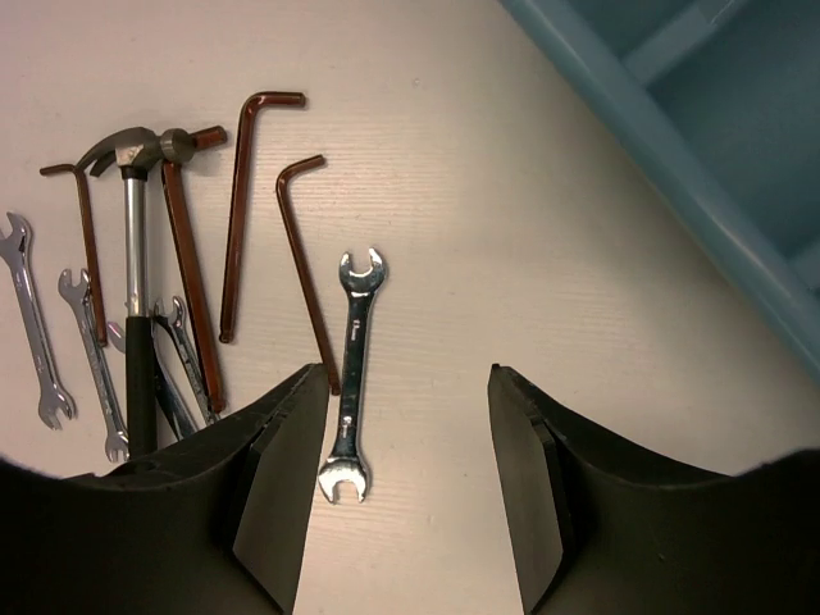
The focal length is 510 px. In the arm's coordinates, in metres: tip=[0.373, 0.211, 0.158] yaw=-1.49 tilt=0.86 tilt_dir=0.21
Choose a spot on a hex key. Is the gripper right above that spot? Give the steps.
Hex key: pixel (265, 99)
Going straight down, the gripper lands at: (449, 339)
Gap right in the image ≈ -0.111 m
Gap up in the image ≈ 0.147 m
Image right, in the arm's axes = (cos(yaw), sin(yaw)) = (cos(-1.49), sin(-1.49)) = (0.081, -0.997)
Image up, in the arm's axes = (-sin(yaw), cos(yaw)) = (0.997, 0.081)
Move = gap right × image right + gap up × image up = -0.111 × (0.081, -0.997) + 0.147 × (0.997, 0.081) = (0.138, 0.123) m
New position = tip + move = (0.373, 0.211) + (0.138, 0.123) = (0.511, 0.334) m
Length of the move = √(0.138² + 0.123²) = 0.185 m
Lined up (within 0.02 m)? 0.185 ≥ 0.02, so no
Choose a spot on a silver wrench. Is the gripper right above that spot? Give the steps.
Silver wrench: pixel (78, 295)
Going straight down, the gripper lands at: (449, 339)
Gap right in the image ≈ -0.248 m
Gap up in the image ≈ 0.028 m
Image right, in the arm's axes = (cos(yaw), sin(yaw)) = (cos(-1.49), sin(-1.49)) = (0.081, -0.997)
Image up, in the arm's axes = (-sin(yaw), cos(yaw)) = (0.997, 0.081)
Move = gap right × image right + gap up × image up = -0.248 × (0.081, -0.997) + 0.028 × (0.997, 0.081) = (0.008, 0.250) m
New position = tip + move = (0.373, 0.211) + (0.008, 0.250) = (0.381, 0.461) m
Length of the move = √(0.008² + 0.250²) = 0.250 m
Lined up (within 0.02 m)? 0.250 ≥ 0.02, so no
